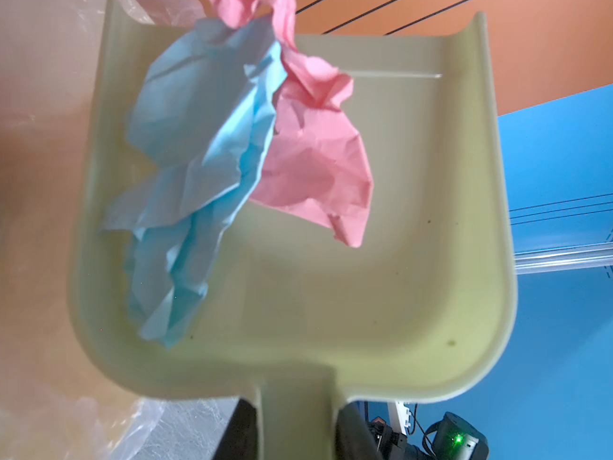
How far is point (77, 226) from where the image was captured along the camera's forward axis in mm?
83

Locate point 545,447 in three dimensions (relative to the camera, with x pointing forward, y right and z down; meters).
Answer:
(0.815, 0.582, 0.495)

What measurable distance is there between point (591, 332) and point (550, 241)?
0.775 ft

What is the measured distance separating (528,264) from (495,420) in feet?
1.326

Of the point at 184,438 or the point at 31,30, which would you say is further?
the point at 184,438

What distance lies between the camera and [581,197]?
70.7 cm

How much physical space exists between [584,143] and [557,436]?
0.669 metres

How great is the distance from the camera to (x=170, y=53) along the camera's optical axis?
3.78 inches

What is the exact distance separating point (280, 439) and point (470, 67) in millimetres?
115

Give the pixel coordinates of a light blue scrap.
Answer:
(197, 147)

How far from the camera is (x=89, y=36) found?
16.3 cm

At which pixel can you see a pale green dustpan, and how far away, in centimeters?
(418, 235), 10.5 centimeters

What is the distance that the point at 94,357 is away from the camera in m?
0.076

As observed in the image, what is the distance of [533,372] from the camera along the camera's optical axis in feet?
2.886

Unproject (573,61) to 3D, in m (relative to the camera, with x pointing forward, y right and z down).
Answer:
(0.432, 0.358, -0.212)

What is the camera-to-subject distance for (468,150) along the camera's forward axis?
0.101m

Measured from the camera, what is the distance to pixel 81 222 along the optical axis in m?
0.084

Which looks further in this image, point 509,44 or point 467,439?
point 467,439

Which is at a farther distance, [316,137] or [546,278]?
[546,278]

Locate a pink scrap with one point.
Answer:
(314, 167)
